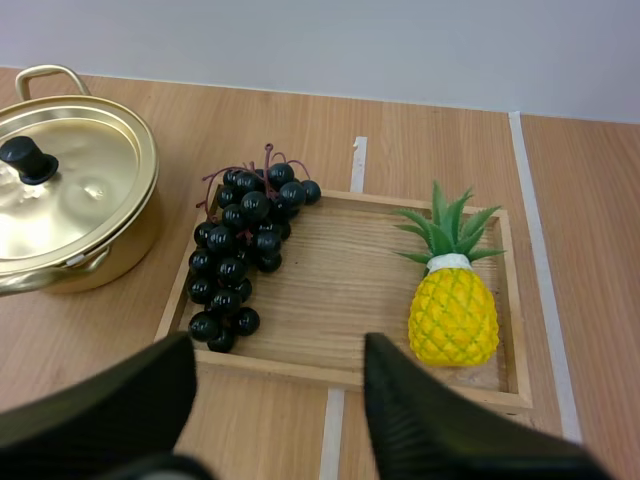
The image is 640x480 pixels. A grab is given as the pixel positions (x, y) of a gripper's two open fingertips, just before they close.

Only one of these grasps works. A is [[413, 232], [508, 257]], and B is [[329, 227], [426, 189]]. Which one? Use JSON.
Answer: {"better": "A", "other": "off_balance"}

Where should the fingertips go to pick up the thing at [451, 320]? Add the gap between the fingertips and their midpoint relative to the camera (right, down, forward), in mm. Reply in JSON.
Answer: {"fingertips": [[402, 282], [498, 310]], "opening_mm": 69, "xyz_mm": [89, 38, 276]}

